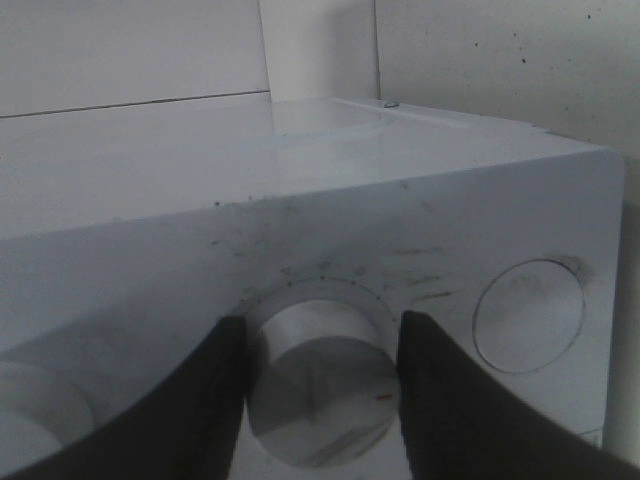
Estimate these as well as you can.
point-to-point distance the flat round button at [530, 316]–the round white knob at [320, 385] - 0.07 m
depth of the round white knob at [320, 385] - 0.11 m
the surface at [573, 118] z distance from camera - 0.18 m
deeper of the surface at [477, 97] and the flat round button at [530, 316] - The surface at [477, 97]
the surface at [200, 386] camera distance - 0.08 m
